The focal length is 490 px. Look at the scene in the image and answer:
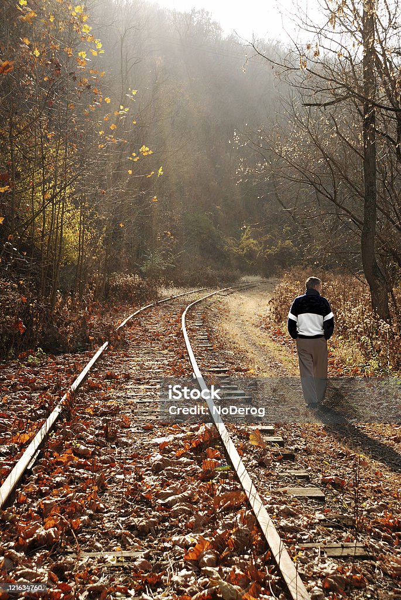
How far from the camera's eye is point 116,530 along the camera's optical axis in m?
4.03

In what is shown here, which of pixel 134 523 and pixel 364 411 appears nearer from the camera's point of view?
pixel 134 523

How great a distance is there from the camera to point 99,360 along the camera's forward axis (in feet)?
34.6

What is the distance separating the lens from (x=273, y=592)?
10.3ft

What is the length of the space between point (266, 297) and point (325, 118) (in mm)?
16621

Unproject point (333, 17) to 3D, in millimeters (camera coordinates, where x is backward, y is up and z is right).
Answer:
(-7633, 4399, 2070)

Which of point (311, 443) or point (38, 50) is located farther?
point (38, 50)

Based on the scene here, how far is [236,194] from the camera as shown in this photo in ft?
182

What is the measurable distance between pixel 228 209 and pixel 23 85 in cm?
4340

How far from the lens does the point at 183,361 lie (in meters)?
10.5

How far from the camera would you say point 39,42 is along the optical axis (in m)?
12.0

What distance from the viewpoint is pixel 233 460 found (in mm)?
5070

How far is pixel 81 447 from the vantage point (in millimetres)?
5625

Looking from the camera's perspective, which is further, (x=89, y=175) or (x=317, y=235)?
(x=317, y=235)

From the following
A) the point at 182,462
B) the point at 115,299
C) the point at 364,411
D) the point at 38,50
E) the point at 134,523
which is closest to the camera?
the point at 134,523

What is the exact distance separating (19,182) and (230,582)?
11681mm

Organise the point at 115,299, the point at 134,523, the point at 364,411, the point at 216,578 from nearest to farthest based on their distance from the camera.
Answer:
1. the point at 216,578
2. the point at 134,523
3. the point at 364,411
4. the point at 115,299

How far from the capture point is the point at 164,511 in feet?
14.1

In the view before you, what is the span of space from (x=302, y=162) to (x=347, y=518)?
12933mm

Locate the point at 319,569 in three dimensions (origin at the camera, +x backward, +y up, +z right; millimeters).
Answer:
(-3465, -1902, 844)

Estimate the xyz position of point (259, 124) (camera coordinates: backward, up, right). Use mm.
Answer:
(-60594, 21678, 7238)

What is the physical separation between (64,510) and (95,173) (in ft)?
54.9

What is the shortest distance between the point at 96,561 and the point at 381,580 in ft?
6.70
